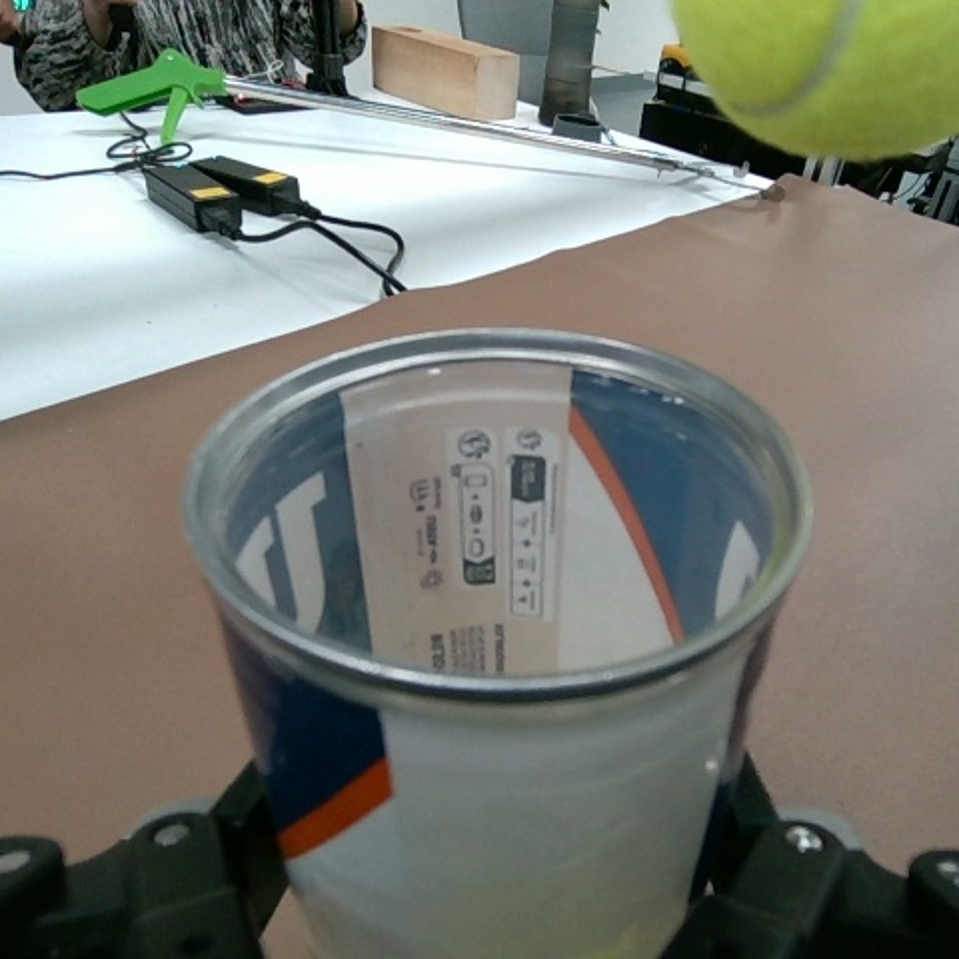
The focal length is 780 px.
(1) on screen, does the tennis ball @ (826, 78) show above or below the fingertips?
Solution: above
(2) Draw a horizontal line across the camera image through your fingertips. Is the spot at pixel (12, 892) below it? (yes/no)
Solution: yes
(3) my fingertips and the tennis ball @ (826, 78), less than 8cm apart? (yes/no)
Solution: no
